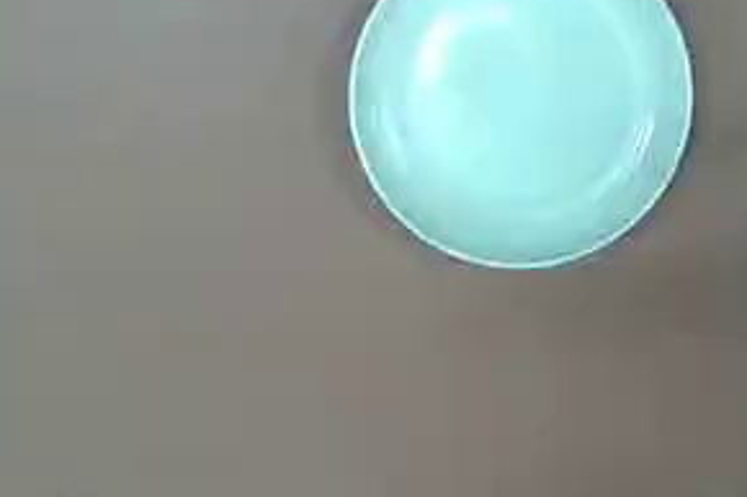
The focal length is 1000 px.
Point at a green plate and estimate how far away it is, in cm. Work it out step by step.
Location: (519, 65)
Opposite edges: (349, 96), (691, 96)
Apparent span = 691 - 349 = 342 px
Physical span: about 20.0 cm
Distance = focal length * physical span / apparent span = 1000 * 20.0 / 342 = 58.5 cm
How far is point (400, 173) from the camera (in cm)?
60.0
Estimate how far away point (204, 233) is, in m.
0.622
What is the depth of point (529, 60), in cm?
59.4
